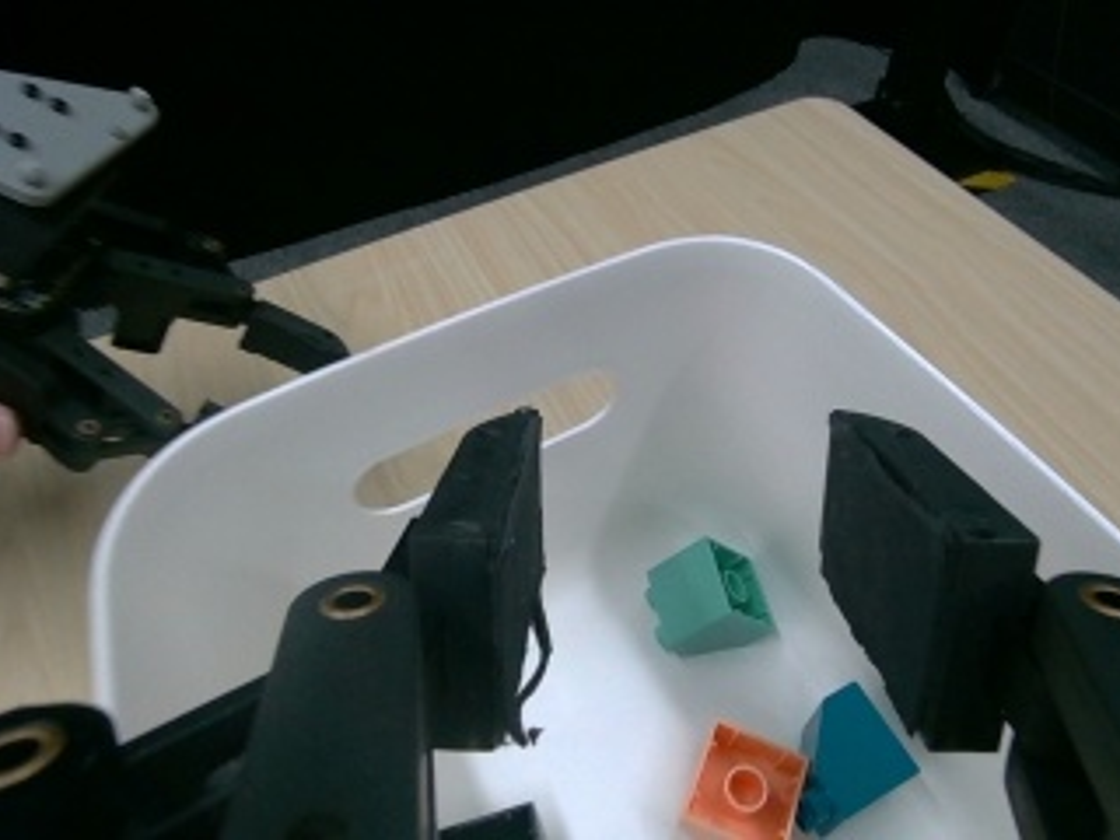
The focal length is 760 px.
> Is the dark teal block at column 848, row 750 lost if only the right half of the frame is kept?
no
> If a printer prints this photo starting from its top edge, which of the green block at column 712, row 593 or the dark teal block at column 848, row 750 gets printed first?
the green block
